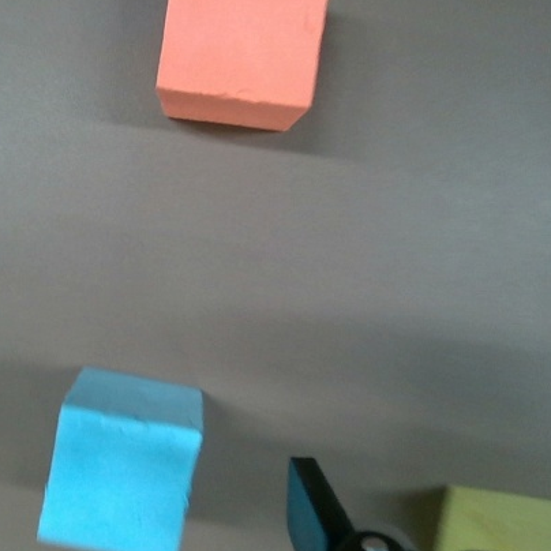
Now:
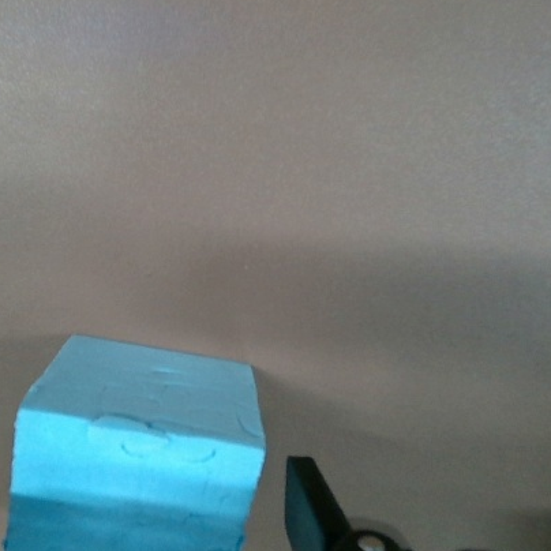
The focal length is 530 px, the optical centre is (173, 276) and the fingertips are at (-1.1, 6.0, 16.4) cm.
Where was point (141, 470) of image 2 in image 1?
[131, 445]
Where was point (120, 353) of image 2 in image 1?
[116, 379]
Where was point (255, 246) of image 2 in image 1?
[205, 312]
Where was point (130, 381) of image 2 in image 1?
[123, 395]
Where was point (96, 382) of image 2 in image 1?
[103, 394]
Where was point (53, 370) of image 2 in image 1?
[77, 386]
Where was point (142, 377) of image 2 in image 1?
[131, 392]
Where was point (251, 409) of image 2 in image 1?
[197, 413]
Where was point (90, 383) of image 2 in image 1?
[100, 394]
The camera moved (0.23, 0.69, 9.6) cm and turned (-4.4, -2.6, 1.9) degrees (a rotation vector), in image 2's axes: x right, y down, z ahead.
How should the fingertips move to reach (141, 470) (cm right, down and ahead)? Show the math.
In image 1: (131, 445)
Lens distortion: small
With the camera's turn undone = (131, 445) rotated by (4.4, 2.6, -1.9) degrees = (161, 402)
Shift in y = 402 - 470 = -68 px
Pixels from centre = 402 - 276 = 126 px
Depth = (focal length × move down - pixels from centre × move ahead) / shift = (530 × 0.69 - 126 × 9.6) / (-68) = (365.7 - 1209.6) / (-68) = -843.9 / (-68) = 12.4 cm
Right of the camera = (x - centre x) × depth / focal length = (141 - 173) × 12.4 / 530 = -0.7 cm
Down from the camera = (y - centre y) × depth / focal length = (470 - 276) × 12.4 / 530 = 4.5 cm
From the fingertips = (right, down, depth) - fingertips = (-0.7, 4.5, 12.4) - (-1.1, 6.0, 16.4) = (0.4, -1.5, -4.0) cm
Between the fingers? no
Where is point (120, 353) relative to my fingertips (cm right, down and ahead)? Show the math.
In image 1: (116, 379)
Lens distortion: small
With the camera's turn undone = (116, 379) rotated by (4.4, 2.6, -1.9) degrees = (143, 338)
Shift in x = 143 - 120 = 23 px
Pixels from centre = 143 - 173 = -30 px
Depth = (focal length × move right - pixels from centre × move ahead) / shift = (530 × 0.23 - (-30) × 9.6) / 23 = (121.9 - (-288)) / 23 = 409.9 / 23 = 17.8 cm
Right of the camera = (x - centre x) × depth / focal length = (120 - 173) × 17.8 / 530 = -1.8 cm
Down from the camera = (y - centre y) × depth / focal length = (353 - 276) × 17.8 / 530 = 2.6 cm
From the fingertips = (right, down, depth) - fingertips = (-1.8, 2.6, 17.8) - (-1.1, 6.0, 16.4) = (-0.7, -3.4, 1.4) cm
Between the fingers? no
